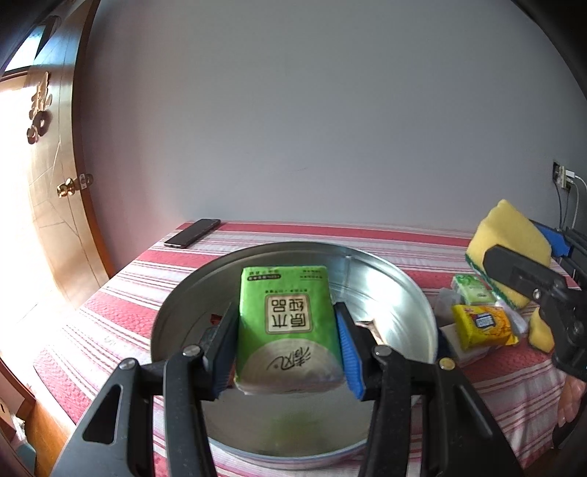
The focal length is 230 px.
Question: Assuming the lens faces north, is the dark phone west or east of the green tissue pack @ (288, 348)?
Answer: West

Question: In a depth image where larger numbers mean farther from the camera, which would have the smaller value, the dark phone or the green tissue pack?
Answer: The green tissue pack

Question: Sorting objects by depth in ascending order, with depth measured from the camera, which comes first, the green tissue pack or the dark phone?
Answer: The green tissue pack

Question: Numbering them 1 and 2 from the right in this photo, which gets number 1, the green tissue pack or the dark phone?
Answer: The green tissue pack

